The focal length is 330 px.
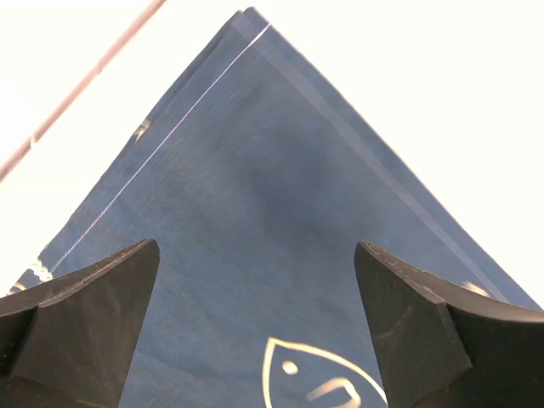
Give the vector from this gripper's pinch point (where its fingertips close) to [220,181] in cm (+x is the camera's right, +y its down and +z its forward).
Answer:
(-3.3, -3.9, 11.6)

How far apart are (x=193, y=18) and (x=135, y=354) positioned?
28.6cm

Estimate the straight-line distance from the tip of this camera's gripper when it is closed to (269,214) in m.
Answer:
0.121

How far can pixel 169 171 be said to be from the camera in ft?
0.868

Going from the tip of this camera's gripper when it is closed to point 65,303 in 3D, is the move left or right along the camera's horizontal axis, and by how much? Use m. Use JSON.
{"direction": "left", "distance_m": 0.045}

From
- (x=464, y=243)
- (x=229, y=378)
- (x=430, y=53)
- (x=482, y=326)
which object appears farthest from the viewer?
(x=229, y=378)

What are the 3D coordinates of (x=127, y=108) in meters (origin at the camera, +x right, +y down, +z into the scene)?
(-0.110, -0.079, 0.257)

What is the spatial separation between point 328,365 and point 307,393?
33 millimetres

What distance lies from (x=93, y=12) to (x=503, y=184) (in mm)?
341

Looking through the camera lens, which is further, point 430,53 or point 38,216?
point 38,216

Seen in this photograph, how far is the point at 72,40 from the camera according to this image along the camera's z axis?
248 millimetres

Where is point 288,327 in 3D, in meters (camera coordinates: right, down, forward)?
(0.018, 0.103, 0.289)

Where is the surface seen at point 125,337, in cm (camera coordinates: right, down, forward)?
(-5.0, 4.5, 11.6)

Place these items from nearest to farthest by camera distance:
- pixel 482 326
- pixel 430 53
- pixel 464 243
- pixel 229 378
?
pixel 482 326 < pixel 430 53 < pixel 464 243 < pixel 229 378

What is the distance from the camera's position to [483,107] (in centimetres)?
24.8

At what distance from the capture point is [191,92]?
0.252 metres

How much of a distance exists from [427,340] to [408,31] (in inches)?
9.27

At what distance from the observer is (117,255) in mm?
121

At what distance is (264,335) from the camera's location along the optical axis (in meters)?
0.291

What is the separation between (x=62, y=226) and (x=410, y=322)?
284 mm

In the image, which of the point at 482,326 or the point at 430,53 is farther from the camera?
the point at 430,53

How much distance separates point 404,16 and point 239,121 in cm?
14.2

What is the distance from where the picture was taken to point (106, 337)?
10.2 centimetres

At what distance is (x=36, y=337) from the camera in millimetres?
72

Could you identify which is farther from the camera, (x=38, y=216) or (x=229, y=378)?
(x=229, y=378)

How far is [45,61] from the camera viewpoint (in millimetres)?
251

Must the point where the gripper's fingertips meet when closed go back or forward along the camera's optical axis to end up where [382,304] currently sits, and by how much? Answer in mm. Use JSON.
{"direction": "back", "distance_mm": 36}
